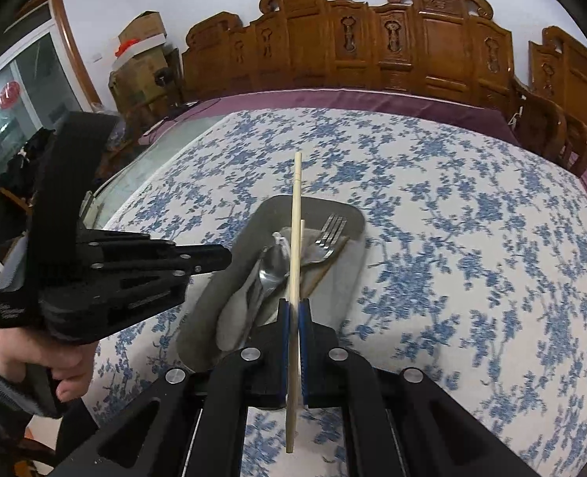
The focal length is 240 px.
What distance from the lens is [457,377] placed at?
15.6 cm

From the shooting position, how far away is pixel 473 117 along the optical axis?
2.185ft

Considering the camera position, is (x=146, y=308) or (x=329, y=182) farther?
(x=329, y=182)

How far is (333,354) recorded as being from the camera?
7.7 cm

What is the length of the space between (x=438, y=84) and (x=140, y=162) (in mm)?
1254

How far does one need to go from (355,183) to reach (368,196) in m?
0.04

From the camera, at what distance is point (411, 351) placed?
0.19 meters

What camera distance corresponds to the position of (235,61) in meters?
1.21

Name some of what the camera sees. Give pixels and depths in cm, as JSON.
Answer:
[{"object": "pale chopstick", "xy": [296, 226], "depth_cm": 14.7}]

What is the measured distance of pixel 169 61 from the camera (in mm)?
1372

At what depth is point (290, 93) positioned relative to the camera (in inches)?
42.72

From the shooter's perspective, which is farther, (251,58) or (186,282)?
(251,58)

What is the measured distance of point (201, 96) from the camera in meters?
1.49

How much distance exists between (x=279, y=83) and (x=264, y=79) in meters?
0.11

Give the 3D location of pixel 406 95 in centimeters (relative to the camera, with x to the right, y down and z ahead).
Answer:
(50.5, -64.7, 85.3)

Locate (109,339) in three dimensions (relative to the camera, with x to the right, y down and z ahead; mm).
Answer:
(-271, 144, 253)

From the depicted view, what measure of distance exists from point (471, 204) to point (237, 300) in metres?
0.34

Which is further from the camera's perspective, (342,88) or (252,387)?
(342,88)
